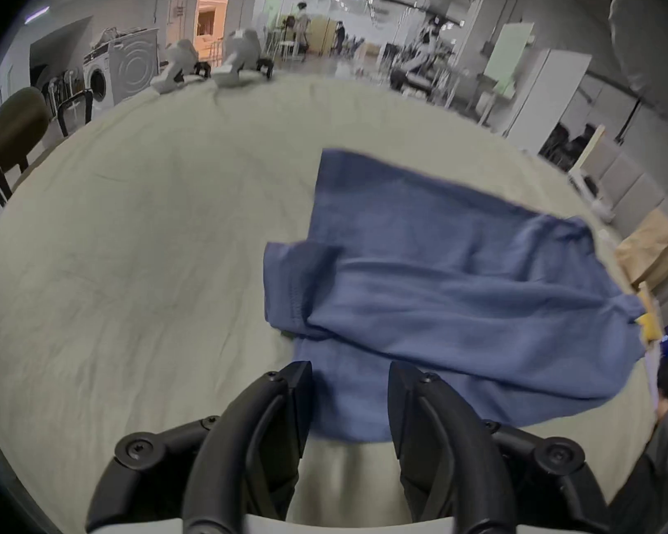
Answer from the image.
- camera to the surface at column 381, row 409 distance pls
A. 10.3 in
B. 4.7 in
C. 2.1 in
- B.
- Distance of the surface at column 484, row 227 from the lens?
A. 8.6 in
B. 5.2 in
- A.
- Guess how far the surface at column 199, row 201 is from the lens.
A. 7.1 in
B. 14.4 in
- A.
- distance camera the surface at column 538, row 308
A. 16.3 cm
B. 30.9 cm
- A.
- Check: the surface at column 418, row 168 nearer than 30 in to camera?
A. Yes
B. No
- A.
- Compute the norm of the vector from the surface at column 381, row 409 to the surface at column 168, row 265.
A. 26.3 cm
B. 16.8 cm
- B.
